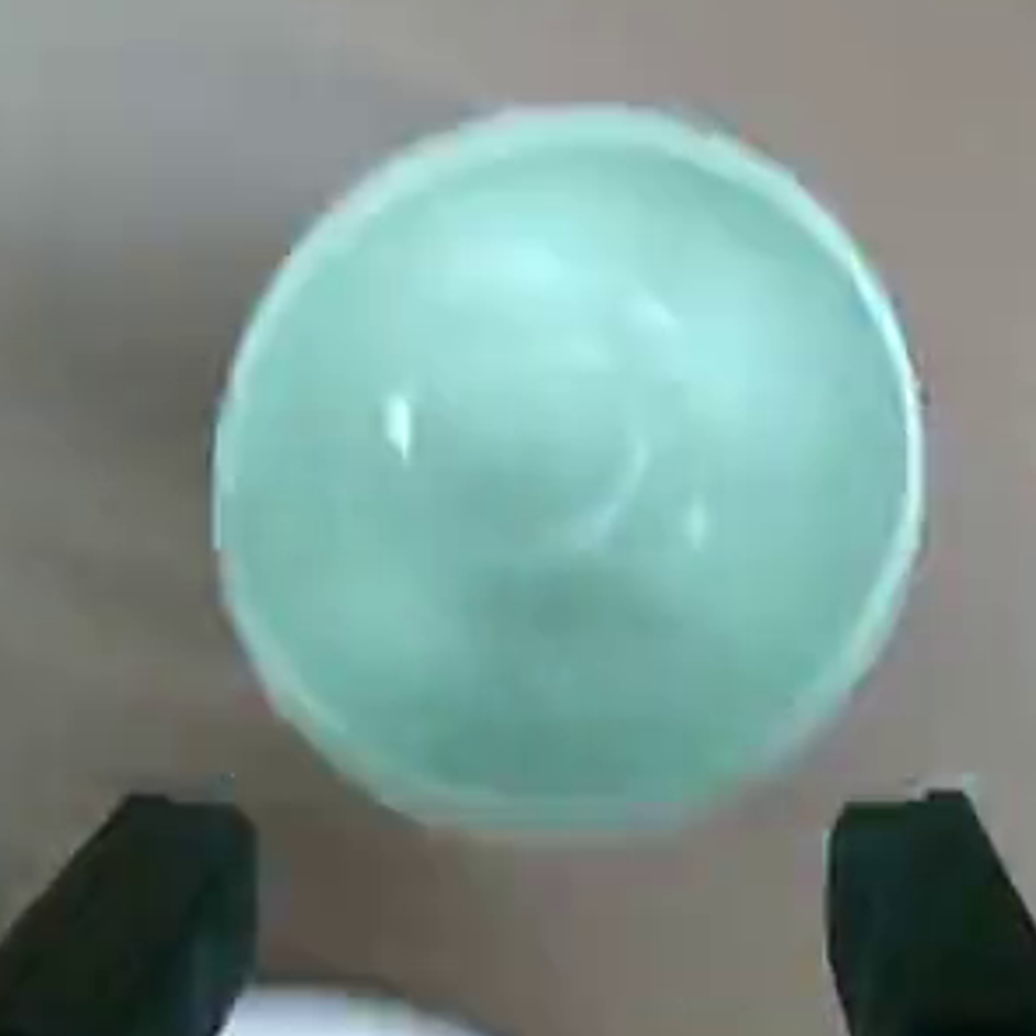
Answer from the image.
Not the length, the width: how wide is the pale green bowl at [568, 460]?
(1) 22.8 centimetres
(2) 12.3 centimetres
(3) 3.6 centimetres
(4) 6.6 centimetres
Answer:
2
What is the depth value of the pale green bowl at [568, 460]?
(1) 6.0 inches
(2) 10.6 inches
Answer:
2
